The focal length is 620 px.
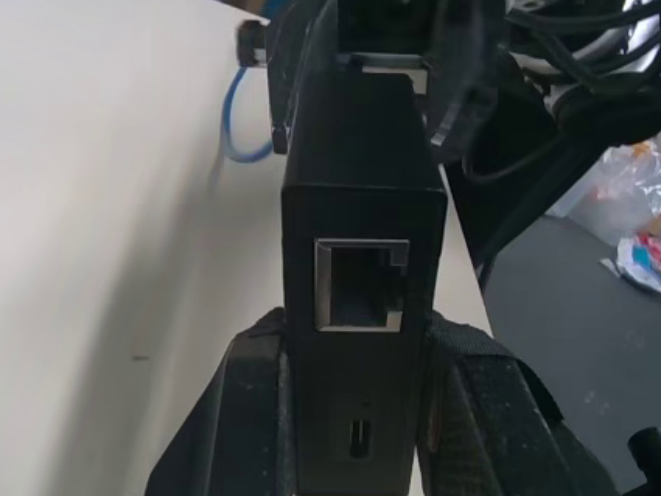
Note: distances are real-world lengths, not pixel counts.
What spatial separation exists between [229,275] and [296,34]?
12.9 centimetres

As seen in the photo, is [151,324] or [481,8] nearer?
[481,8]

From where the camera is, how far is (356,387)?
3.37 inches

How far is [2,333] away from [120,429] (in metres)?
0.054

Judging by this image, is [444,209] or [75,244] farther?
[75,244]

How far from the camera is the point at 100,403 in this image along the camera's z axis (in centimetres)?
19.4

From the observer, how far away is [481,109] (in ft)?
0.491

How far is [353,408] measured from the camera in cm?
8.7

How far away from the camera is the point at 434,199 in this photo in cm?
7.6

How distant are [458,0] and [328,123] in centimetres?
9.1

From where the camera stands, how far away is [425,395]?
87 mm

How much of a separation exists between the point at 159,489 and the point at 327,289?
0.106 feet

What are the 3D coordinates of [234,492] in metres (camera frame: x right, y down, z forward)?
(-0.010, 0.024, 0.059)

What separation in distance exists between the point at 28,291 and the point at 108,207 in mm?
65

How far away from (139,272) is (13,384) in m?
0.073

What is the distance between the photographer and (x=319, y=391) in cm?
8.6

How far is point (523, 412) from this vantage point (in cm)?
6.8

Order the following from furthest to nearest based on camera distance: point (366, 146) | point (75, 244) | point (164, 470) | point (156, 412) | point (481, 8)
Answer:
1. point (75, 244)
2. point (156, 412)
3. point (481, 8)
4. point (366, 146)
5. point (164, 470)

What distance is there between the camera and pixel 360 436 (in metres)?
0.089

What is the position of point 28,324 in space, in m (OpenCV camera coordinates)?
(-0.105, 0.027, 0.207)

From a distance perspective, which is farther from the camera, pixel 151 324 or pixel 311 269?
pixel 151 324

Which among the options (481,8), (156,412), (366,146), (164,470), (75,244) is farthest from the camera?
(75,244)

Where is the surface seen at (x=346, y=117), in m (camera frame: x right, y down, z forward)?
(0.002, -0.020, 0.096)
